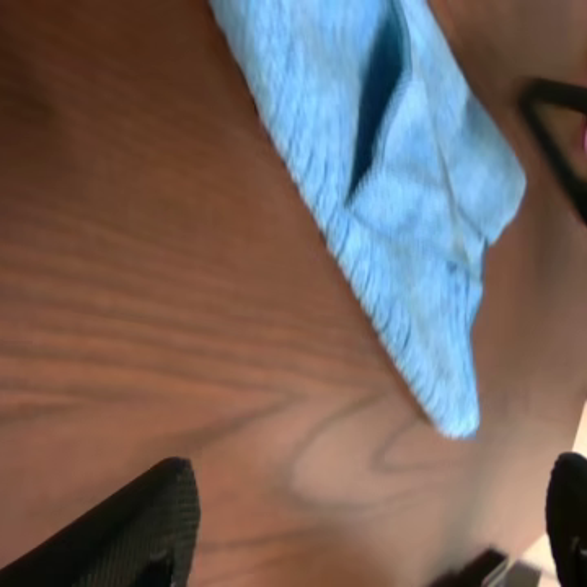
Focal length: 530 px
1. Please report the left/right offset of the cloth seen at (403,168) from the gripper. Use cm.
Just about 1.9 centimetres to the right.
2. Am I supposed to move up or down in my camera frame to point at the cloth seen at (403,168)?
Move up in the image.
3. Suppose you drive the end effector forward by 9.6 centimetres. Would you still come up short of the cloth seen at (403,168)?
Yes.
